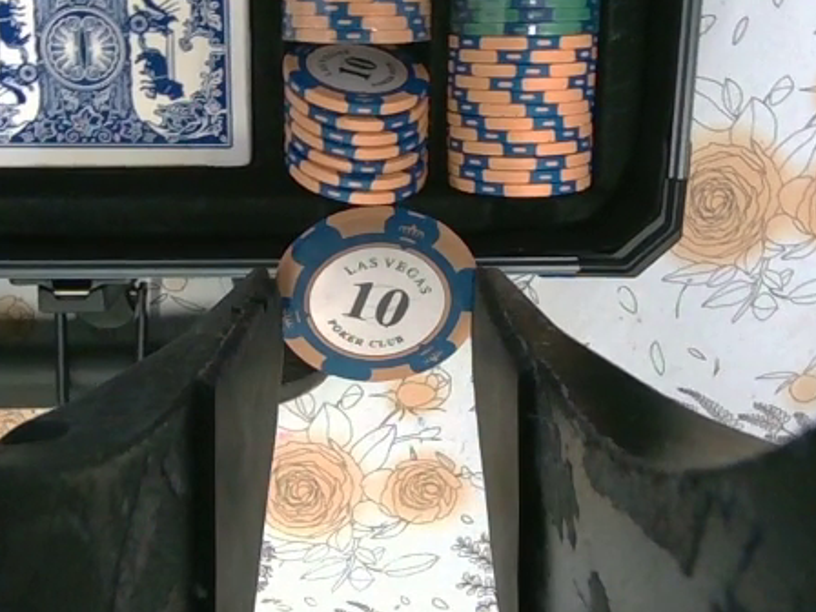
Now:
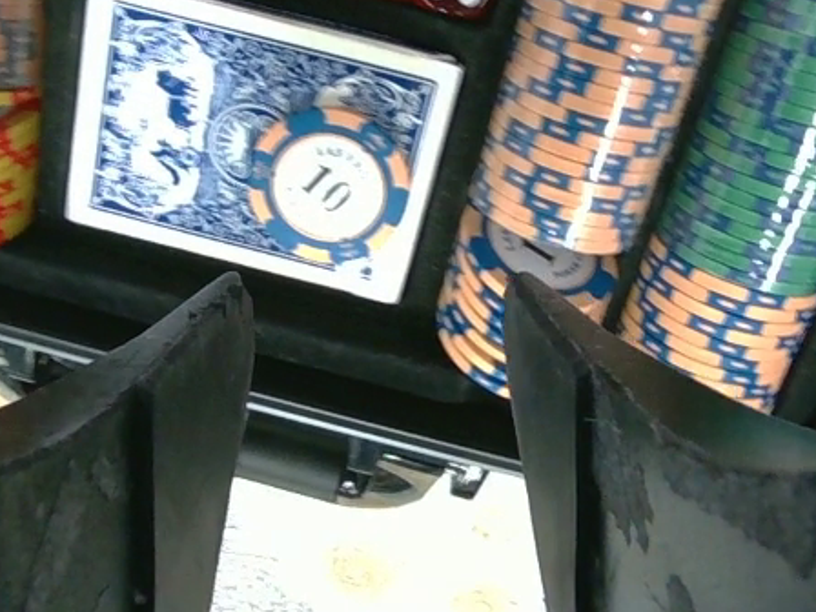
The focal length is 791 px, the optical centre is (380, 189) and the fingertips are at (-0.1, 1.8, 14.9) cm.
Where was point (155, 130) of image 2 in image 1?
out of view
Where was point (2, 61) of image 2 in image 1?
out of view
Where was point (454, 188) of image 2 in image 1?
[267, 38]
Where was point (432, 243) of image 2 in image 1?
[263, 94]
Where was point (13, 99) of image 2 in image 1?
out of view
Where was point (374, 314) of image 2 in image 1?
[230, 174]
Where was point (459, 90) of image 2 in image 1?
out of view
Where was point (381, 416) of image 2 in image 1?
[242, 253]
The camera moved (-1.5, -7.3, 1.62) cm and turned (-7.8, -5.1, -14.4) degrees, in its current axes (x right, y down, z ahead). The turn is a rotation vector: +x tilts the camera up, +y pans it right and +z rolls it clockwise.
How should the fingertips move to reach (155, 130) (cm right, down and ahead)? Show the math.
Same point in image 1: out of view, so can't triangulate
Estimated depth ~ 19.6 cm
Right of the camera = (x - centre x) * depth / focal length = (155 - 380) * 19.6 / 791 = -5.6 cm
Down from the camera = (y - centre y) * depth / focal length = (130 - 189) * 19.6 / 791 = -1.5 cm
From the fingertips = (right, down, depth) - fingertips = (-5.6, -1.5, 19.6) - (-0.1, 1.8, 14.9) = (-5.5, -3.3, 4.7) cm
Would closing now pinch that exact spot? no
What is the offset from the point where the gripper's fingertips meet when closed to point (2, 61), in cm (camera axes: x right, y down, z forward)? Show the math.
Same point in image 1: out of view, so can't triangulate
Estimated depth ~ 18.2 cm
Right of the camera = (x - centre x) * depth / focal length = (2 - 380) * 18.2 / 791 = -8.7 cm
Down from the camera = (y - centre y) * depth / focal length = (61 - 189) * 18.2 / 791 = -2.9 cm
From the fingertips = (right, down, depth) - fingertips = (-8.7, -2.9, 18.2) - (-0.1, 1.8, 14.9) = (-8.6, -4.7, 3.3) cm
Would closing now pinch that exact spot? no
